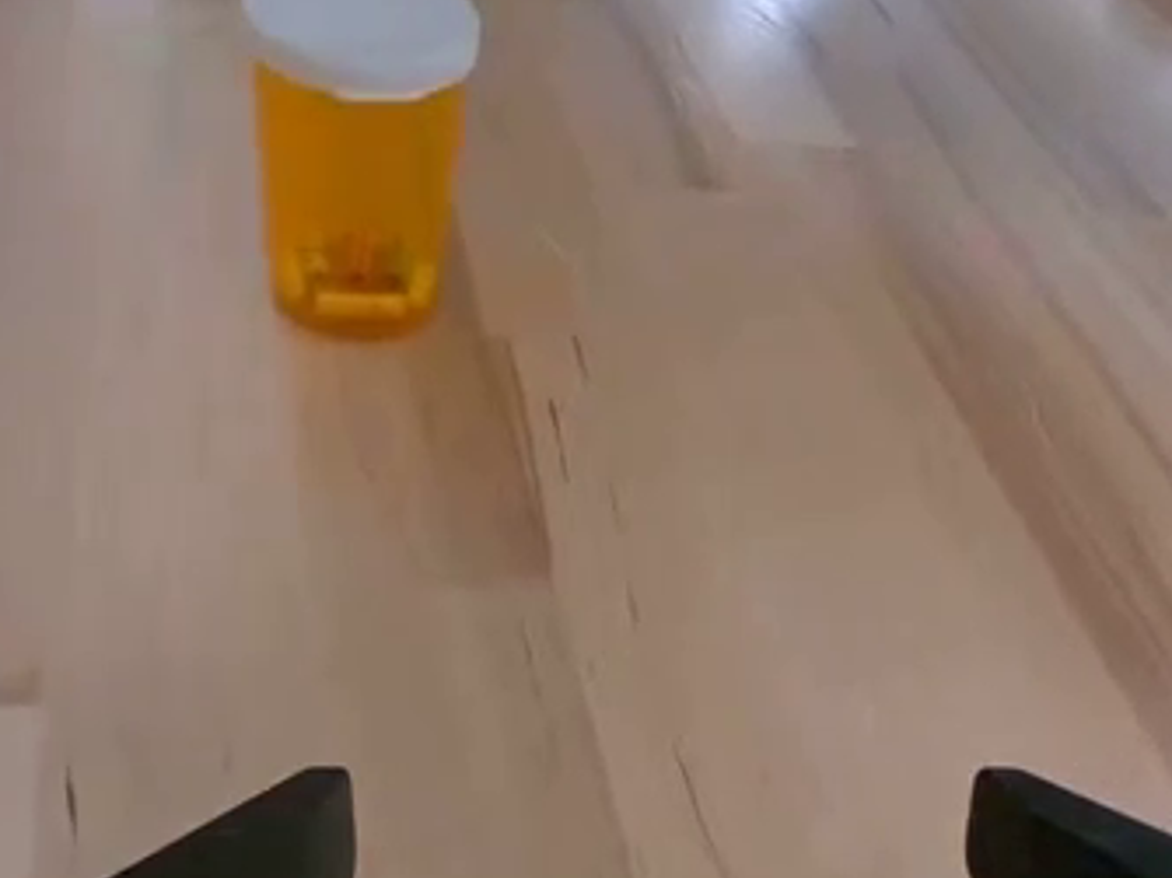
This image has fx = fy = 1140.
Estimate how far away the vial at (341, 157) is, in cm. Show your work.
True size ≈ 4.0 cm
Endpoints: (257, 157), (456, 157)
Size in the image = 456 − 257 = 199 px
Distance = focal length × true size ÷ size in the image = 1140 × 4.0 ÷ 199 = 22.9 cm
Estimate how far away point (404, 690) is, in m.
0.200
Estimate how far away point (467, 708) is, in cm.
20.0
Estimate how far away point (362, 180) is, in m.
0.225
